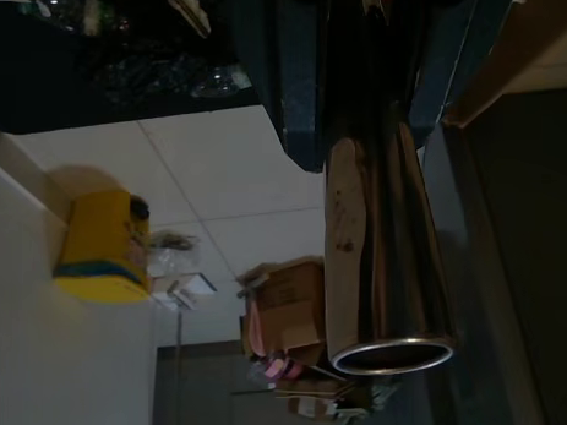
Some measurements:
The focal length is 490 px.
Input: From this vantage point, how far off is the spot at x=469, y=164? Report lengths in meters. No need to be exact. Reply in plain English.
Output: Around 1.07 metres.
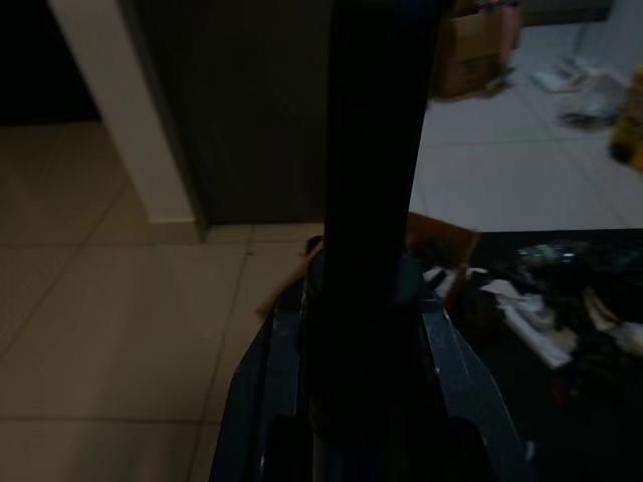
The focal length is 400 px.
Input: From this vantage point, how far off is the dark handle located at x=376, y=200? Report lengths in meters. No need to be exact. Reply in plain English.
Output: Around 0.06 metres.
